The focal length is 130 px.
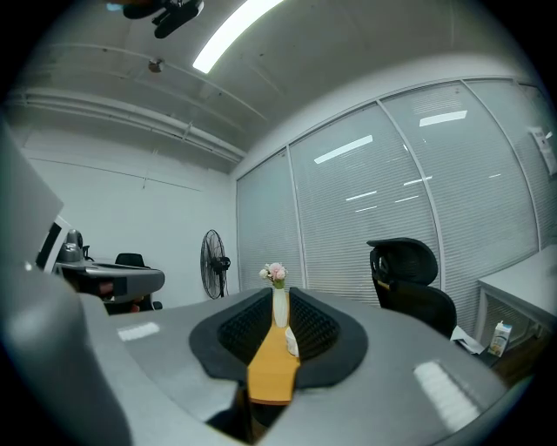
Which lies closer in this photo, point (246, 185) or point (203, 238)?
point (203, 238)

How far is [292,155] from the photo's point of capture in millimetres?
1461

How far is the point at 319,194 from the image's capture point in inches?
47.08

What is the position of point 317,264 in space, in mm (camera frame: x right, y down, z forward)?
(344, 379, 1139)

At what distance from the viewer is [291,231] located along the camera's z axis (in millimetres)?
1363

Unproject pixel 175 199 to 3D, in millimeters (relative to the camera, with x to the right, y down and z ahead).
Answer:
(-1499, -339, 1599)

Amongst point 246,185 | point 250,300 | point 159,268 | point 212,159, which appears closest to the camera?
point 250,300

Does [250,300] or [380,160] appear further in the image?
[380,160]

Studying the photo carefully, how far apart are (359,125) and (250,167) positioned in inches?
61.81

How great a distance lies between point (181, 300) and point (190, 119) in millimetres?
2909

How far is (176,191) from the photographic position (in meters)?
1.630

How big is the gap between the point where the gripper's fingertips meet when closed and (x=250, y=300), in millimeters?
33

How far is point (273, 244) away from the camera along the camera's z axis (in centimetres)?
150.3

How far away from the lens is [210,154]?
7.225ft

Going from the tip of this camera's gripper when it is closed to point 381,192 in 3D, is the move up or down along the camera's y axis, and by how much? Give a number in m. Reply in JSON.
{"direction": "up", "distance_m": 0.281}

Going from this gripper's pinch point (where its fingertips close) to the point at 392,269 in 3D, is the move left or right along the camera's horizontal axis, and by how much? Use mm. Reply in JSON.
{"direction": "right", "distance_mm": 424}

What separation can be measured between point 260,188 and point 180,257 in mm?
1426

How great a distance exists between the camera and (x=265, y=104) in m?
1.864

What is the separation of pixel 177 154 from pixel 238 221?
1.563 m

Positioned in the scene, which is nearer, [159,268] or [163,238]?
[159,268]

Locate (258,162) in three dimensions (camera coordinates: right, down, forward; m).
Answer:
(-0.299, -0.883, 1.824)

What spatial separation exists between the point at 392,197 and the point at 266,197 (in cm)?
132.9

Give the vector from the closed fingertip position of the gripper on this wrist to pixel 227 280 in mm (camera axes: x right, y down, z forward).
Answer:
(-756, 809, 1673)

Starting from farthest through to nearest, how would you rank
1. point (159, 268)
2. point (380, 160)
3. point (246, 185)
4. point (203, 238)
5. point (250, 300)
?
point (246, 185)
point (203, 238)
point (159, 268)
point (380, 160)
point (250, 300)

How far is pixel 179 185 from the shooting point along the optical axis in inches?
66.32

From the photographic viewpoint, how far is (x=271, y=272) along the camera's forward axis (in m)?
0.623

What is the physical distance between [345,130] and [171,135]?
2.219 m
